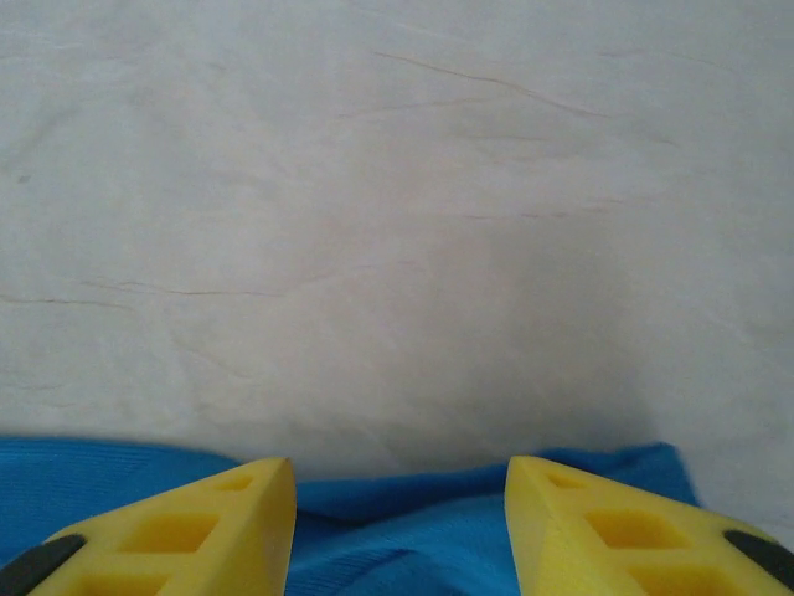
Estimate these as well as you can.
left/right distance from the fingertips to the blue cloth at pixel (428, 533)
0.007 metres right
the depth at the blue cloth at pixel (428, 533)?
0.117 metres
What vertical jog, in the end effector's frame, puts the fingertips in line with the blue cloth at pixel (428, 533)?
0.030 metres down
